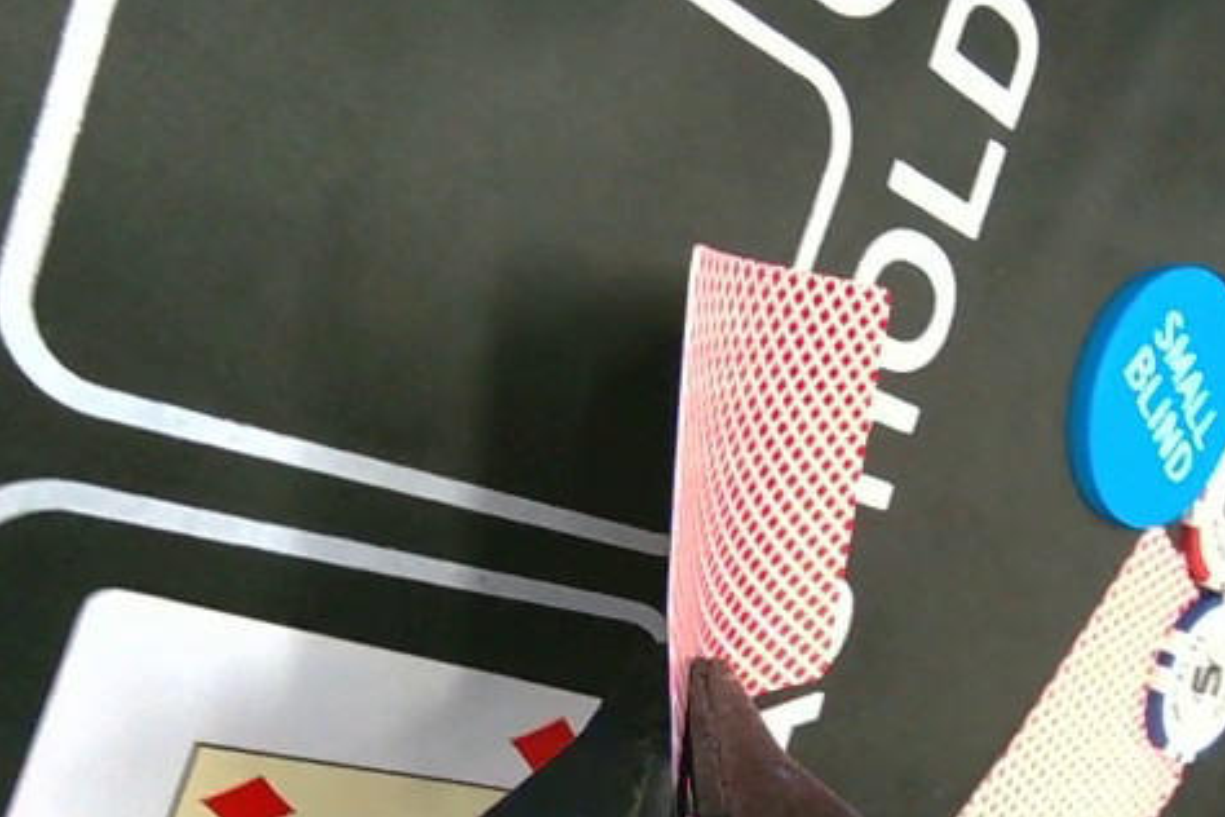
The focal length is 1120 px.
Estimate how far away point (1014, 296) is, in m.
0.187
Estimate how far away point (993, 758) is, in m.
0.216
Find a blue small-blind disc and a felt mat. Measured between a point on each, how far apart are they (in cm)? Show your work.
Blue small-blind disc: at (1159, 394), depth: about 21.0 cm
Felt mat: at (350, 221), depth: about 12.2 cm
Gap in the image plane: about 12.5 cm
Depth gap = 21.0 - 12.2 = 8.8 cm
Distance = sqrt(gap in the image plane^2 + depth gap^2) = sqrt(12.5^2 + 8.8^2) = 15.3 cm
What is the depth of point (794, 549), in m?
0.154
